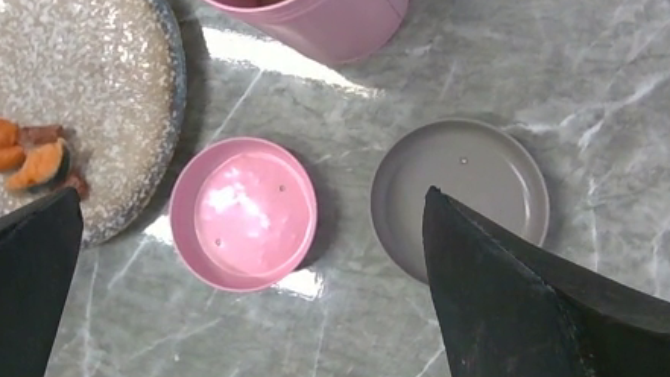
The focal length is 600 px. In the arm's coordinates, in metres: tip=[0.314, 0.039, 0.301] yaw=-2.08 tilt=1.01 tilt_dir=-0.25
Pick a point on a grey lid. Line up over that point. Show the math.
Grey lid: pixel (465, 158)
Going straight down, the gripper lands at: (423, 186)
Offset right in the picture ≈ 0.029 m
Offset up in the picture ≈ 0.020 m
Picture right, in the arm's axes = (cos(yaw), sin(yaw)) = (cos(-2.08), sin(-2.08)) = (-0.487, -0.873)
Picture up, in the arm's axes = (-sin(yaw), cos(yaw)) = (0.873, -0.487)
Move = offset right * picture right + offset up * picture up = 0.029 * (-0.487, -0.873) + 0.020 * (0.873, -0.487) = (0.003, -0.035) m
Goal = tip + move = (0.314, 0.039) + (0.003, -0.035) = (0.317, 0.004) m
Length of the move = sqrt(0.003^2 + (-0.035)^2) = 0.035 m
Lined up to begin with (within 0.02 m)? 0.035 >= 0.02, so no
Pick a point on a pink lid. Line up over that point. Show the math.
Pink lid: pixel (243, 201)
Going straight down, the gripper lands at: (423, 186)
Offset right in the picture ≈ -0.133 m
Offset up in the picture ≈ -0.011 m
Picture right, in the arm's axes = (cos(yaw), sin(yaw)) = (cos(-2.08), sin(-2.08)) = (-0.487, -0.873)
Picture up, in the arm's axes = (-sin(yaw), cos(yaw)) = (0.873, -0.487)
Move = offset right * picture right + offset up * picture up = -0.133 * (-0.487, -0.873) + (-0.011) * (0.873, -0.487) = (0.055, 0.121) m
Goal = tip + move = (0.314, 0.039) + (0.055, 0.121) = (0.369, 0.160) m
Length of the move = sqrt(0.055^2 + 0.121^2) = 0.133 m
Lined up to begin with (within 0.02 m)? 0.133 >= 0.02, so no
